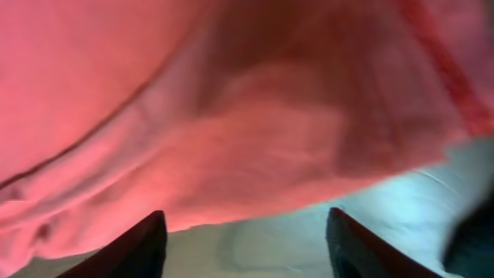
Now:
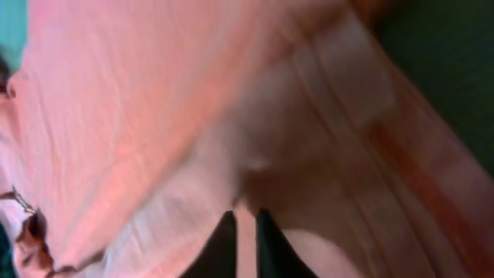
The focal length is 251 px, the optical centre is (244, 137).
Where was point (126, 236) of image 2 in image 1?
[46, 132]
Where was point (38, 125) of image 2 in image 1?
out of view
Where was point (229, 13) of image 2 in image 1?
out of view
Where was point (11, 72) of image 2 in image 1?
out of view
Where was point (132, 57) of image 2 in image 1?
out of view
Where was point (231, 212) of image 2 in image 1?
on the gripper
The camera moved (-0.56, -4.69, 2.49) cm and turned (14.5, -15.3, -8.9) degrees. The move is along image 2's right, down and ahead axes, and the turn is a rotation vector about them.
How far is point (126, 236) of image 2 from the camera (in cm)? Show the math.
Same point in image 1: (46, 132)
Lens distortion: small
With the camera's turn undone = (46, 132) rotated by (-14.5, 15.3, 8.9) degrees = (134, 171)
Shift in y = 171 - 236 = -65 px
Pixels from centre = 171 - 137 = 34 px
Depth = (focal length * move down - pixels from centre * move ahead) / shift = (251 * (-4.69) - 34 * 2.49) / (-65) = (-1177.19 - 84.66) / (-65) = -1261.85 / (-65) = 19.4 cm
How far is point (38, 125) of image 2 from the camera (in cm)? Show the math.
Same point in image 1: out of view, so can't triangulate
Depth by eye: about 28.7 cm
